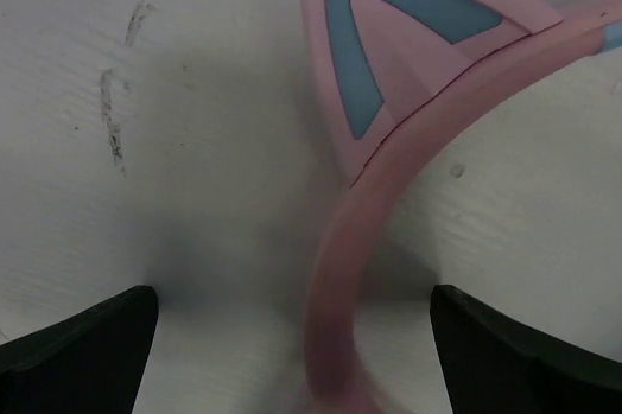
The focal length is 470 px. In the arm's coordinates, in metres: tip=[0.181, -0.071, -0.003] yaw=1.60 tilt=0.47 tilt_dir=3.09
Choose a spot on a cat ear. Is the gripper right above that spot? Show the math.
Cat ear: pixel (399, 23)
Spot straight below the gripper: (291, 293)
Gap right in the picture ≈ 0.025 m
Gap up in the picture ≈ 0.078 m
Picture right, in the arm's axes = (cos(yaw), sin(yaw)) = (cos(1.60), sin(1.60)) = (-0.029, 1.000)
Picture up, in the arm's axes = (-sin(yaw), cos(yaw)) = (-1.000, -0.029)
Move = gap right × picture right + gap up × picture up = 0.025 × (-0.029, 1.000) + 0.078 × (-1.000, -0.029) = (-0.079, 0.023) m
Target = tip + move = (0.181, -0.071) + (-0.079, 0.023) = (0.102, -0.048) m
Length of the move = √((-0.079)² + 0.023²) = 0.082 m
Lined up (within 0.02 m)? 0.082 ≥ 0.02, so no
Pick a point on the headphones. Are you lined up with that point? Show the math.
Headphones: pixel (423, 42)
Spot straight below the gripper: (291, 293)
Gap right in the picture ≈ 0.030 m
Gap up in the picture ≈ 0.075 m
Picture right, in the arm's axes = (cos(yaw), sin(yaw)) = (cos(1.60), sin(1.60)) = (-0.029, 1.000)
Picture up, in the arm's axes = (-sin(yaw), cos(yaw)) = (-1.000, -0.029)
Move = gap right × picture right + gap up × picture up = 0.030 × (-0.029, 1.000) + 0.075 × (-1.000, -0.029) = (-0.076, 0.028) m
Target = tip + move = (0.181, -0.071) + (-0.076, 0.028) = (0.105, -0.043) m
Length of the move = √((-0.076)² + 0.028²) = 0.081 m
Lined up (within 0.02 m)? 0.081 ≥ 0.02, so no
